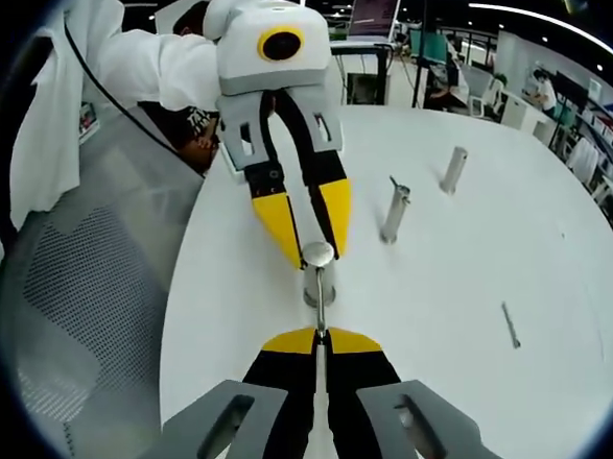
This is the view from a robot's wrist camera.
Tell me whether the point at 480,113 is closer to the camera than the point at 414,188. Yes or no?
No
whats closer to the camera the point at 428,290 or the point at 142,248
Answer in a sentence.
The point at 428,290 is nearer.
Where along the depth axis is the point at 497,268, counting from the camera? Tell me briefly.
Close to 174 millimeters.
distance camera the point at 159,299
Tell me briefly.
201 millimeters or so.
